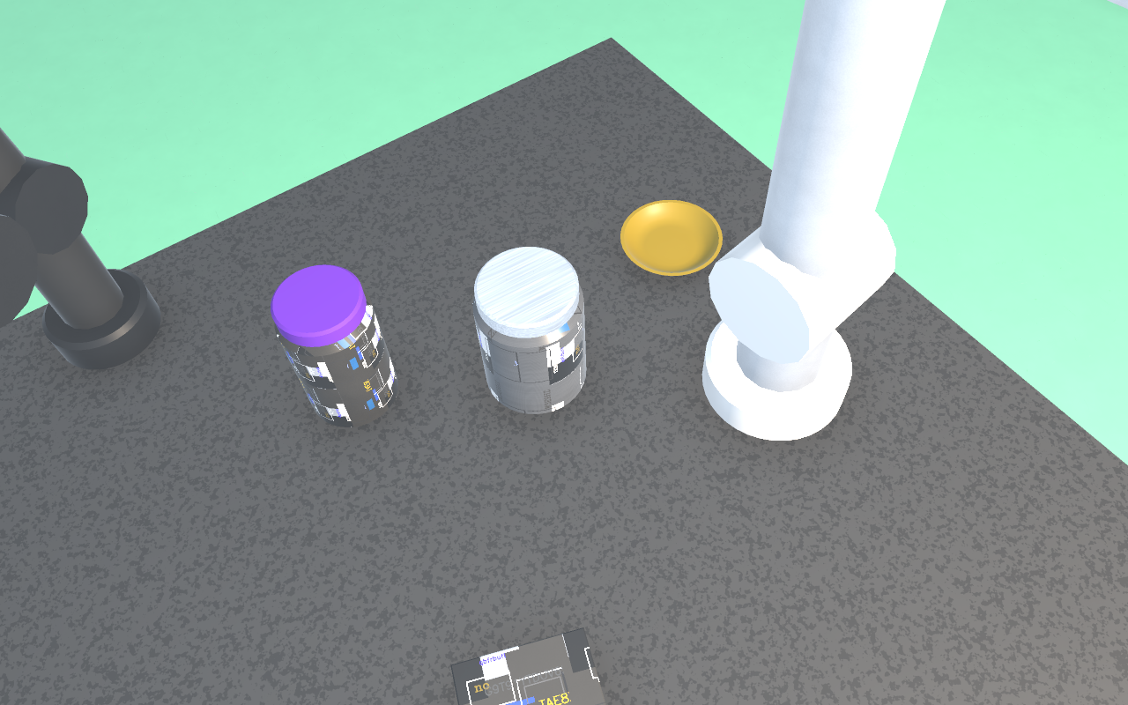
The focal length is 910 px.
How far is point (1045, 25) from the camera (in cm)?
195.5
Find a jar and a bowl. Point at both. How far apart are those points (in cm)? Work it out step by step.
Jar: pixel (530, 329), depth ≈ 59.7 cm
Bowl: pixel (671, 237), depth ≈ 77.6 cm
Gap in the image plane ≈ 14.0 cm
Depth gap = 77.6 - 59.7 = 17.9 cm
Straight-line distance = sqrt(gap in the image plane^2 + depth gap^2) = sqrt(14.0^2 + 17.9^2) = 22.7 cm
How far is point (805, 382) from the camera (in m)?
0.644
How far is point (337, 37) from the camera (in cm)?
202.7
